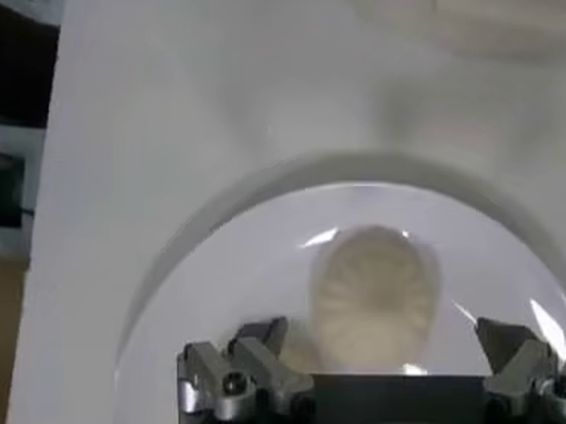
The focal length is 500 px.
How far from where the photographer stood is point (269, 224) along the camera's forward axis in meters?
0.32

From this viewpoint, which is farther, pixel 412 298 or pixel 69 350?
pixel 69 350

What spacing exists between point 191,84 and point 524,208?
24.5 centimetres

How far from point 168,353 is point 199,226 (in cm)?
8.2

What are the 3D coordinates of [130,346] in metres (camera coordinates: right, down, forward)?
(-0.090, 0.081, 0.317)

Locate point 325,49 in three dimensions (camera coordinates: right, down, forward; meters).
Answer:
(0.030, -0.113, 0.348)

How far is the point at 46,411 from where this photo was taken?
0.34 metres

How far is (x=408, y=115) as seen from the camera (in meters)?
0.34

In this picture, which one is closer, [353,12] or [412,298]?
[412,298]

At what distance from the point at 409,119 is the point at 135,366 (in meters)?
0.24

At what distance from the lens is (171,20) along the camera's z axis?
359mm

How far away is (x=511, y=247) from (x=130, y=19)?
30.1cm

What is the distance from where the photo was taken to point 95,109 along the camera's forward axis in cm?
35.8

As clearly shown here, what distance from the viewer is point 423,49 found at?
341 millimetres

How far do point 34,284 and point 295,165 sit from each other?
7.31 inches

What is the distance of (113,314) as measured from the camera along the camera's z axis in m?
0.34

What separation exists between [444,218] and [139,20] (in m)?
0.25

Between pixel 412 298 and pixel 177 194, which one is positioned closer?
pixel 412 298

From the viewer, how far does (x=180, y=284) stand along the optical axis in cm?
31.9

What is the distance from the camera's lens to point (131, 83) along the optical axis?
35.7 centimetres

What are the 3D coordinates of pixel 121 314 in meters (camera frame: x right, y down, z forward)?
(-0.103, 0.067, 0.345)
